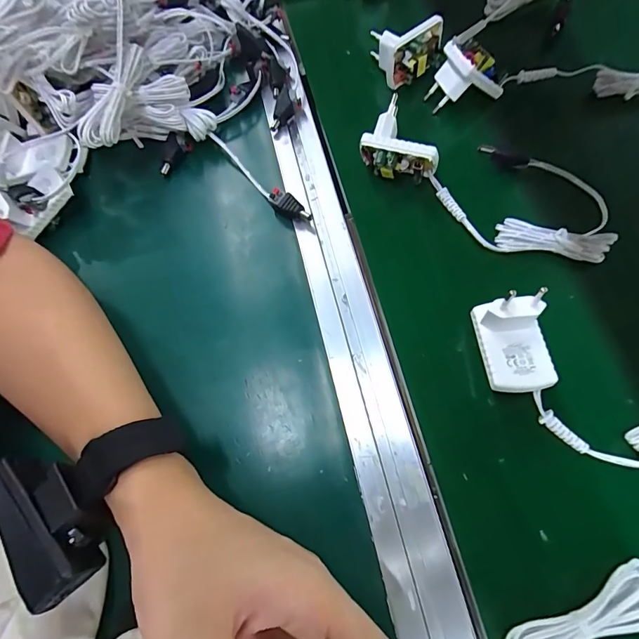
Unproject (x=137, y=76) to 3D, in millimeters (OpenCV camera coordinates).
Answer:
(-146, -194, 321)

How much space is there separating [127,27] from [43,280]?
21.6 cm

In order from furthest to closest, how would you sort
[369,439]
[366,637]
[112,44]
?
[112,44] → [369,439] → [366,637]

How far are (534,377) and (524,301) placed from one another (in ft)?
0.152

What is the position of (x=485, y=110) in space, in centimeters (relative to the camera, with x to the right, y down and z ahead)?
(15.4, -19.4, 37.3)

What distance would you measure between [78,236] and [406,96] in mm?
322

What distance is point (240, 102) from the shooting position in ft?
1.198

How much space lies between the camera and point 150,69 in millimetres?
337

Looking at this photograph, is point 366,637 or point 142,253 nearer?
point 366,637

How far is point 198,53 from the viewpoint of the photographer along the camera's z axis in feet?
1.172

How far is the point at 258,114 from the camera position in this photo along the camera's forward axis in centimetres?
37.7

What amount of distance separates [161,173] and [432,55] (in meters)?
0.266

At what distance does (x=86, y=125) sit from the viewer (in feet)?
1.008

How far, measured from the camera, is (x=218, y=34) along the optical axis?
0.378 metres

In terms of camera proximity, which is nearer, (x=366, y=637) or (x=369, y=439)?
(x=366, y=637)

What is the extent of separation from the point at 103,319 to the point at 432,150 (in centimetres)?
25.8

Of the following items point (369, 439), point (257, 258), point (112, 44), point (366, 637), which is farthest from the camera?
point (112, 44)

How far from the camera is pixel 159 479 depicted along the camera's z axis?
0.192 metres

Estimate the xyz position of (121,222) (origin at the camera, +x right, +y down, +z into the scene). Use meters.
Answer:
(-0.169, -0.083, 0.343)

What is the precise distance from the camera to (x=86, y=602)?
0.224 meters

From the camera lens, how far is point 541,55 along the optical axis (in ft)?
1.293

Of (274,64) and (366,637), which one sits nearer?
(366,637)

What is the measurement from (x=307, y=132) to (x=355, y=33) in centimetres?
19.2
